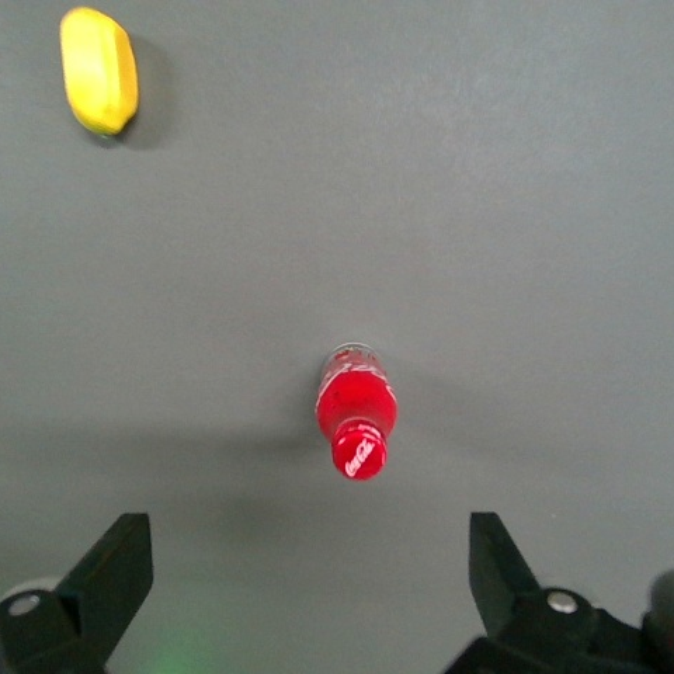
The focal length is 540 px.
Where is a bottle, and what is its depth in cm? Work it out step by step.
Location: (354, 403)
Edge pixels: (319, 426), (393, 396)
Size in pixels = √((393 - 319)² + (426 - 396)²) = 80 px
Physical size ≈ 4.8 cm
Depth = focal length · physical size / size in pixels = 540 · 4.8 / 80 = 32.4 cm
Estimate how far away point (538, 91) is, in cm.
41.6
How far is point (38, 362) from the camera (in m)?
0.45
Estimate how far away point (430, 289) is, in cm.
43.9
